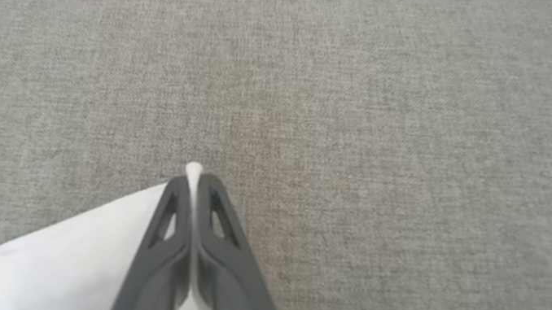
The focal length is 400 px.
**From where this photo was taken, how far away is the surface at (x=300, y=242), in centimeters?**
10.4 centimeters

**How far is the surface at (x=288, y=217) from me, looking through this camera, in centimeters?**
10.6 centimeters

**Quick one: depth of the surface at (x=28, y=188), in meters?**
0.099 meters

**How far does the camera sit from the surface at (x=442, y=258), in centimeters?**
10.8 centimeters

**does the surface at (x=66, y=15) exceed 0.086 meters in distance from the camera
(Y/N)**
Y

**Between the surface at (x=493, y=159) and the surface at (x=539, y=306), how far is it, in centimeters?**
4.0 centimeters

